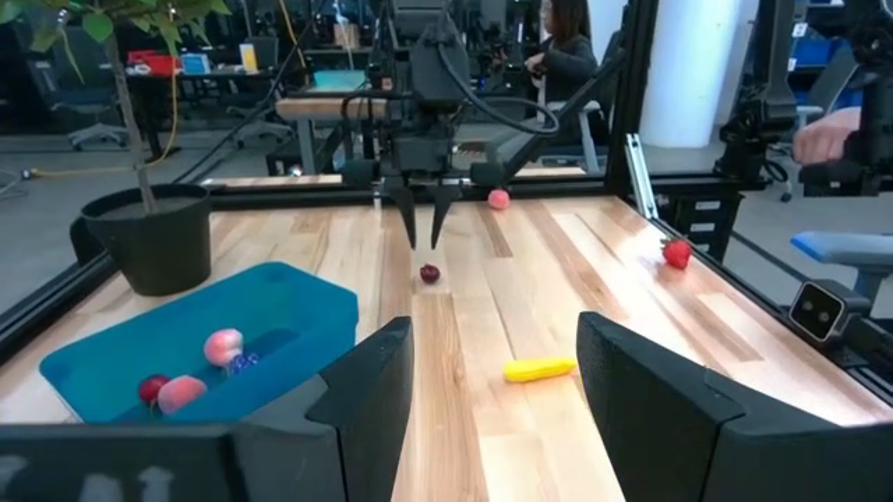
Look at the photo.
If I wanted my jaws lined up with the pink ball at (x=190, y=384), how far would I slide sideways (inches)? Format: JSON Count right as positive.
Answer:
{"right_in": -8.1}
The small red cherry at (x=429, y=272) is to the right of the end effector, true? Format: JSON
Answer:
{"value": false}
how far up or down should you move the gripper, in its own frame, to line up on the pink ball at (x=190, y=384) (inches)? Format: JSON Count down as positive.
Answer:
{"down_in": 5.9}
